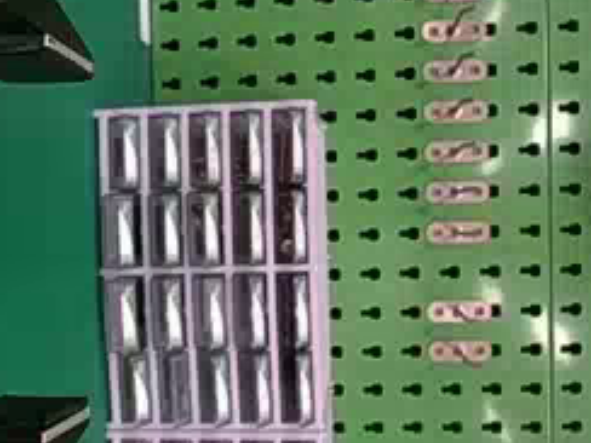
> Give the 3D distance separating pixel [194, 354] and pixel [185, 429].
around 0.084 meters
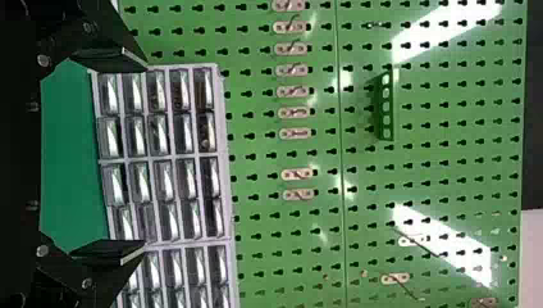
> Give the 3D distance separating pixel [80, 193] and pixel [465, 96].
around 0.939 meters
